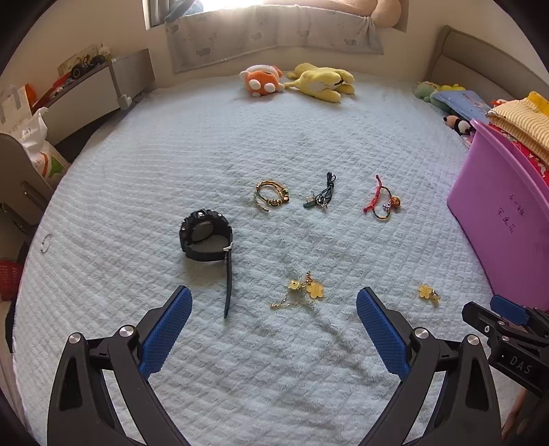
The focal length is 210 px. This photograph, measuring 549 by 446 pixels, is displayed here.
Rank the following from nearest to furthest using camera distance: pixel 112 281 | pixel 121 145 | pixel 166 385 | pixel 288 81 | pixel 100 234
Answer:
pixel 166 385
pixel 112 281
pixel 100 234
pixel 121 145
pixel 288 81

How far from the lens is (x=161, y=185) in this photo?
0.341 metres

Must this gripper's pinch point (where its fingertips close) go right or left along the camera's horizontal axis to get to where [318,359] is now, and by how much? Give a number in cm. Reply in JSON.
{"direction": "right", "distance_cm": 4.6}

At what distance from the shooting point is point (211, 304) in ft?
0.735

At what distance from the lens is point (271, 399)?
0.161 metres

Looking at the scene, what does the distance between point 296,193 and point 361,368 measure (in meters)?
0.262

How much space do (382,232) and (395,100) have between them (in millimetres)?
774

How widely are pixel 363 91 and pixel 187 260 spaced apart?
91.8cm

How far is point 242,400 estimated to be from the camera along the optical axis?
0.522ft

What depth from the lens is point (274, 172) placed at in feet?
1.167

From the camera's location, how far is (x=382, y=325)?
79 mm

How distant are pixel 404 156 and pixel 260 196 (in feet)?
1.167

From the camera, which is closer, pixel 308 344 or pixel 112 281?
pixel 308 344

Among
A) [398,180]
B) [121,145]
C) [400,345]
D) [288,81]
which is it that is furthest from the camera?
[288,81]

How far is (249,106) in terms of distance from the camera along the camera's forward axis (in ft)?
1.747

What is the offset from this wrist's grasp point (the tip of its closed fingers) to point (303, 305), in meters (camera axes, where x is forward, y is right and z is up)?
(0.093, 0.032, -0.049)

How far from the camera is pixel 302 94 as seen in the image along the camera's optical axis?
1.975 ft

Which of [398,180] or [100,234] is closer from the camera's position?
[100,234]

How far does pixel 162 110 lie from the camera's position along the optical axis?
0.577 m

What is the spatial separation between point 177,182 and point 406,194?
0.417 metres

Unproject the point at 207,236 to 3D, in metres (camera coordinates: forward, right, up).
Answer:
(0.272, -0.090, -0.009)

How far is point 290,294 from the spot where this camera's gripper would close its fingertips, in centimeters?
11.0

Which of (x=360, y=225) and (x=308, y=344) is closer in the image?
(x=308, y=344)

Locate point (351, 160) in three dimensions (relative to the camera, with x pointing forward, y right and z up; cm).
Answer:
(38.1, 15.1, 13.6)

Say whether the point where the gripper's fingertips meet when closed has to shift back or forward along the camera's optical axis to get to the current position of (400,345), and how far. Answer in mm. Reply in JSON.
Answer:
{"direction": "back", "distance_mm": 68}

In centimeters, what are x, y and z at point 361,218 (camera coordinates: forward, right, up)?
(29.5, 12.8, 1.7)

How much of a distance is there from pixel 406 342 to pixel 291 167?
33.9 cm
